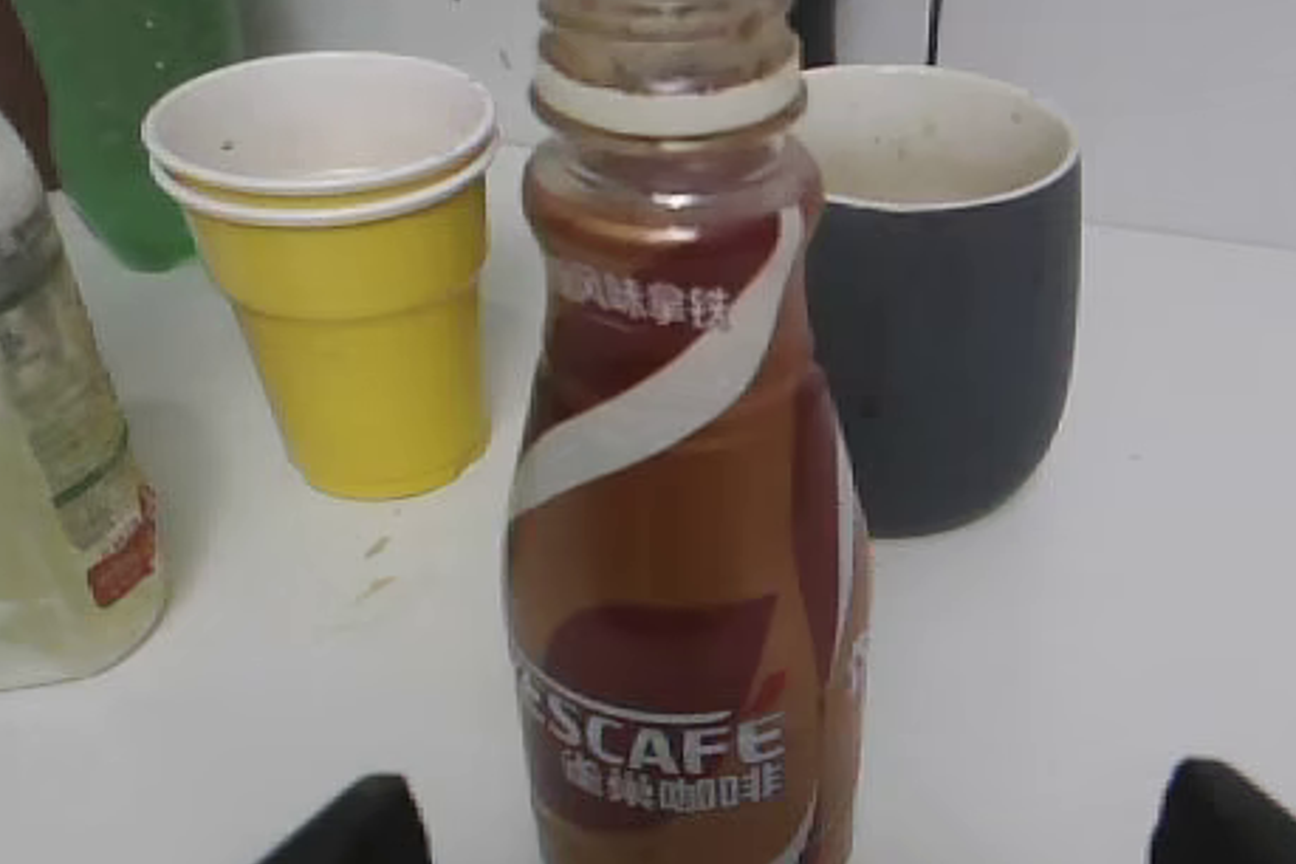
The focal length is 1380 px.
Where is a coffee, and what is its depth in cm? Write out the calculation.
Position in the image: (681, 504)
Edges: (518, 465), (848, 465)
Size in pixels = 848 - 518 = 330 px
Physical size: about 4.4 cm
Distance from the camera = focal length * physical size / size in pixels = 1380 * 4.4 / 330 = 18.4 cm
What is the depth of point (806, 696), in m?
0.195
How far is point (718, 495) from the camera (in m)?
0.172
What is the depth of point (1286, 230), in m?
0.433
